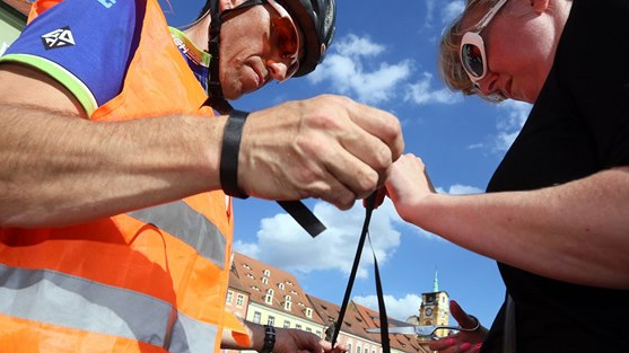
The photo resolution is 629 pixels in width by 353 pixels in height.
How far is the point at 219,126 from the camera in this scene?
1.28 m

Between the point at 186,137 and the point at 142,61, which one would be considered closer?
the point at 186,137

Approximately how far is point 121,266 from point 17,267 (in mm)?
299

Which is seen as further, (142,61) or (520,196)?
(142,61)

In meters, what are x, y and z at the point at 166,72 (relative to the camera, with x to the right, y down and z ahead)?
(-0.63, -0.44, 2.07)

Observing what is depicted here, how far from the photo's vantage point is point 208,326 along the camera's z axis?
2.03 m

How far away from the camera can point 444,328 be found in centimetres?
286

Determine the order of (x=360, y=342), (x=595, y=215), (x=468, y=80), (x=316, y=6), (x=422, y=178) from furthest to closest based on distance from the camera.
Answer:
(x=360, y=342) → (x=316, y=6) → (x=468, y=80) → (x=422, y=178) → (x=595, y=215)

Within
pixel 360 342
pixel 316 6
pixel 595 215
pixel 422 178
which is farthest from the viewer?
pixel 360 342

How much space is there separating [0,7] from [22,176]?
14.8 meters

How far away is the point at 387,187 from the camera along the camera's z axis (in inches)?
72.0

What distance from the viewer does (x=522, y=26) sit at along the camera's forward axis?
2.09 meters

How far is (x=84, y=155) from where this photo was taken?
4.25ft

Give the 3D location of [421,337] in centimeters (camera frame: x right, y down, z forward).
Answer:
(69, 104, 322)

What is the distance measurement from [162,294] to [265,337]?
198 centimetres

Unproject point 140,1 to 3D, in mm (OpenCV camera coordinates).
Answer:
(-769, -773, 2146)

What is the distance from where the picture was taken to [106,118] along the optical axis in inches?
66.4

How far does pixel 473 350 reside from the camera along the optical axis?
9.29 ft

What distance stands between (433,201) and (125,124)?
3.25 feet

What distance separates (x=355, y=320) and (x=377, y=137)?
80503 mm

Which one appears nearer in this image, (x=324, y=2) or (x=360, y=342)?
(x=324, y=2)

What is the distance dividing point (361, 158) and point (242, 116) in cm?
34

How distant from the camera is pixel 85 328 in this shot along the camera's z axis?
1.49m
